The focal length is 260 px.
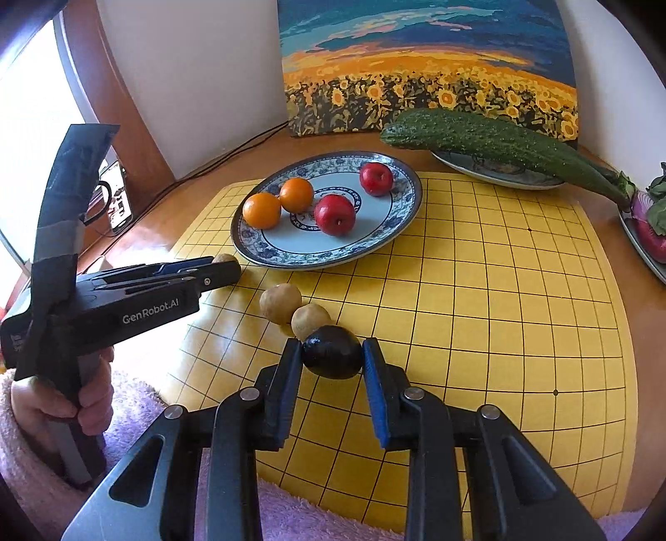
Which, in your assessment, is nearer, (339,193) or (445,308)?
(445,308)

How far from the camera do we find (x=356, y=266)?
182 mm

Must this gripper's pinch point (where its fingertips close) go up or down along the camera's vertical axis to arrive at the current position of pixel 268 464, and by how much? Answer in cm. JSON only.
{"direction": "down", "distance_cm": 6.5}

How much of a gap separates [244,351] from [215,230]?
0.163m

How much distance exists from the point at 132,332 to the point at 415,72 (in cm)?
42.5

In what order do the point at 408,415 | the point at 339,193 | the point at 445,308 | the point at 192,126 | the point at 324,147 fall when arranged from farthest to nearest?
the point at 192,126 > the point at 324,147 > the point at 339,193 > the point at 445,308 > the point at 408,415

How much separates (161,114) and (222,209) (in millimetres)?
338

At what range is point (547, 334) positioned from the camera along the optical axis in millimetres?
114

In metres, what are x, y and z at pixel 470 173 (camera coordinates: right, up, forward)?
(0.125, 0.096, 0.196)

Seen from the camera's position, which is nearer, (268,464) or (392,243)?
(268,464)

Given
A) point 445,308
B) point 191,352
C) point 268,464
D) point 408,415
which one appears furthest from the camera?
point 191,352

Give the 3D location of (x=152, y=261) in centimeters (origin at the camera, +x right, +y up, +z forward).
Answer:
(-23.6, 2.2, 27.2)

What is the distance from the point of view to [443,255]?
0.170 metres

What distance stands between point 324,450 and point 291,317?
0.081m

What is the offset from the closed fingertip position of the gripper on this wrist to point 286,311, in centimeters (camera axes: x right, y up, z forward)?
(-3.0, 1.7, 2.2)

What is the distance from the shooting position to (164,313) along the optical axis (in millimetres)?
103

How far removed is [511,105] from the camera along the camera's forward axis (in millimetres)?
231

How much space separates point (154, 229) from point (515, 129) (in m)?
0.509

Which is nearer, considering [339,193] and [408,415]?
[408,415]

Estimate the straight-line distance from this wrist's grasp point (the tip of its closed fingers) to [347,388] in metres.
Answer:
0.024

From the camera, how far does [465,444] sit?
0.202 feet

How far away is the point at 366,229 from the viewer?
0.195 metres

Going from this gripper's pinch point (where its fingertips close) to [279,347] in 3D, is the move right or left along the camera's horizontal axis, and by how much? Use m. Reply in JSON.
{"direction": "left", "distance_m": 0.035}

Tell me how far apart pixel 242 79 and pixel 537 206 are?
539 millimetres

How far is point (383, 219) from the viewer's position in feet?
0.652

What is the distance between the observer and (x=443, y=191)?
0.707 feet

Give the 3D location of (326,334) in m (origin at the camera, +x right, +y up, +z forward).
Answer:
(-0.003, -0.025, 0.113)
